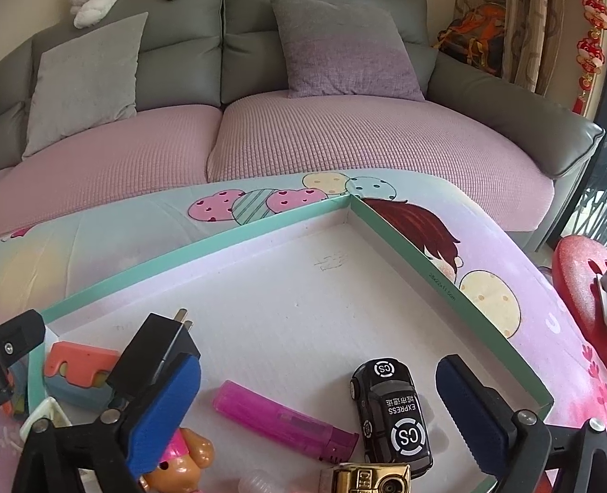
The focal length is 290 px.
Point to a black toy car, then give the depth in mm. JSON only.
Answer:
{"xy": [393, 417], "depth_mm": 114}

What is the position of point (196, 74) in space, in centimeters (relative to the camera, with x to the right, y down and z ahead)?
(-32.5, -52.8, 72.6)

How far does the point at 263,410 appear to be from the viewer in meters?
0.14

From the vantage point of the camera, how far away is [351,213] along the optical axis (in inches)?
10.00

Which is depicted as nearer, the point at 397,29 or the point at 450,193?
the point at 450,193

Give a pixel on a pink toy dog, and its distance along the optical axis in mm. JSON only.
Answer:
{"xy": [188, 485], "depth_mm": 90}

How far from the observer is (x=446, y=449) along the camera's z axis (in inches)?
4.70

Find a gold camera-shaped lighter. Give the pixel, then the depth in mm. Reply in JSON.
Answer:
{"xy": [370, 488], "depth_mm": 56}

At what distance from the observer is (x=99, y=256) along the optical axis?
9.26 inches

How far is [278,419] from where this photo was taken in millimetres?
131

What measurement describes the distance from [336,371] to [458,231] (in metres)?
0.19

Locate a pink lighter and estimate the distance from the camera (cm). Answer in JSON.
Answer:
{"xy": [283, 422], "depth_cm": 13.0}

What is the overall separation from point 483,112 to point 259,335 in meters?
0.89

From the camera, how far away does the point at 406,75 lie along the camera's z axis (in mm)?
708

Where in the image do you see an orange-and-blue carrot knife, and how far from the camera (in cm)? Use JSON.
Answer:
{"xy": [78, 375], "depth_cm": 12.9}

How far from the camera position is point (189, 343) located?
14.7cm

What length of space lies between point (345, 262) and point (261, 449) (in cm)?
15.2

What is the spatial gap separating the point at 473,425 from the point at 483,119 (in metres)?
0.90

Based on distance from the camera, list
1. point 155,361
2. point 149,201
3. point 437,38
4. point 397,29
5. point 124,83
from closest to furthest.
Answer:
point 155,361, point 149,201, point 124,83, point 397,29, point 437,38

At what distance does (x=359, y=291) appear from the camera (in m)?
0.21

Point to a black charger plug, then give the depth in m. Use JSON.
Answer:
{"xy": [155, 351], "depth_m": 0.128}

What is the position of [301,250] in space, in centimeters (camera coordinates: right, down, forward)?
(-0.1, 0.4, 23.7)

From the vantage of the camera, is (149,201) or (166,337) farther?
(149,201)
